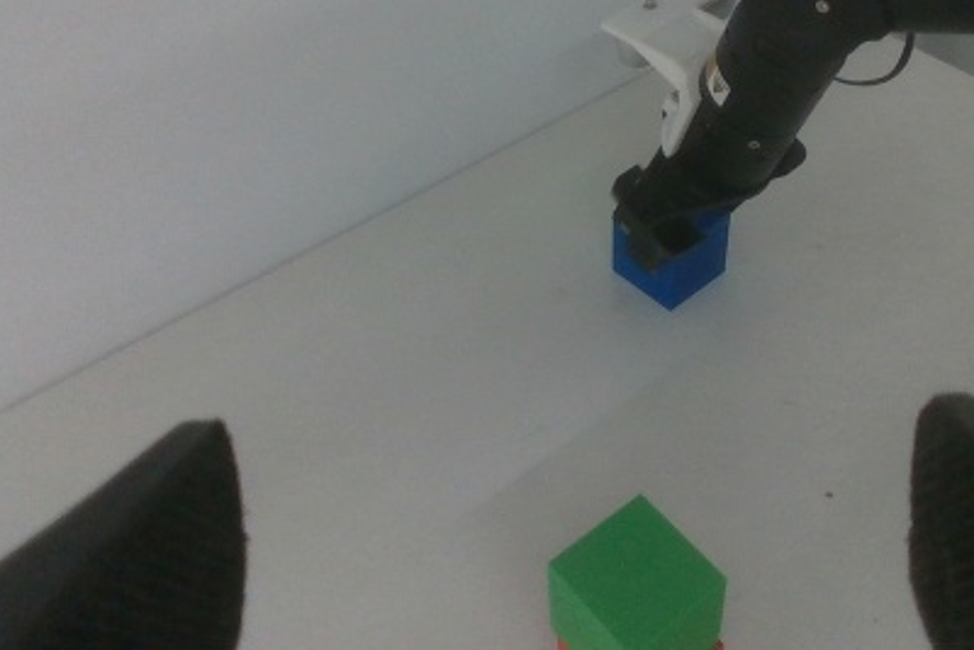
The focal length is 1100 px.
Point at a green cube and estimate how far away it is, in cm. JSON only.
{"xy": [634, 580], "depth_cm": 43.1}
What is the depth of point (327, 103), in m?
0.668
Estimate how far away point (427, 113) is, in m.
0.725
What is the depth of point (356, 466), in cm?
61.7
